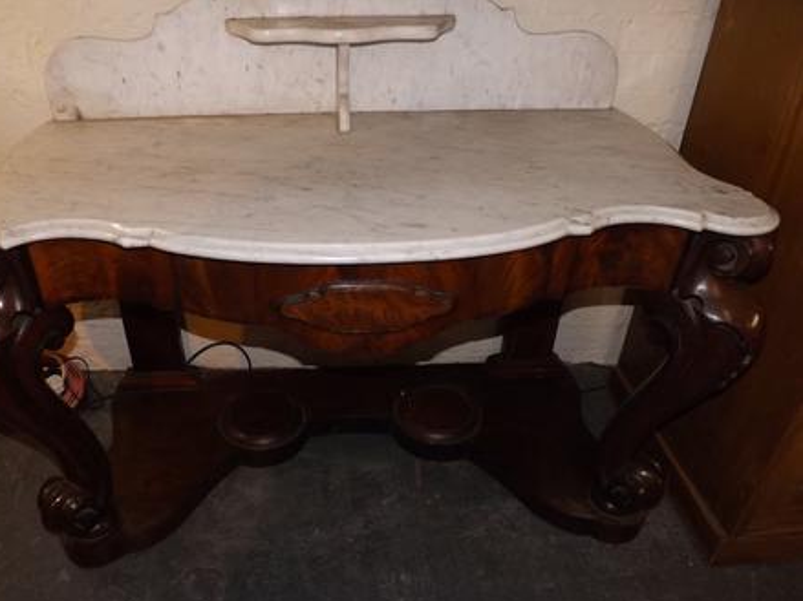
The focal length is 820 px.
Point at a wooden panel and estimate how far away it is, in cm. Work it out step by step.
Position in the image: (297, 280)
Edges: (39, 285), (670, 274)
Apparent span = √((670 - 39)² + (285 - 274)²) = 631 px
Real span ≈ 89.5 cm
Depth = focal length × real span / apparent span = 820 × 89.5 / 631 = 116.3 cm
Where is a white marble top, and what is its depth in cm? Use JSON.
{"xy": [337, 183], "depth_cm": 121.8}
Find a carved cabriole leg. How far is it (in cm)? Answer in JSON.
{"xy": [22, 393], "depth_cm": 121.6}
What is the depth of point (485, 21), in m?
1.477
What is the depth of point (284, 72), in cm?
151.9
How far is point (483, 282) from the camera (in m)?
1.149
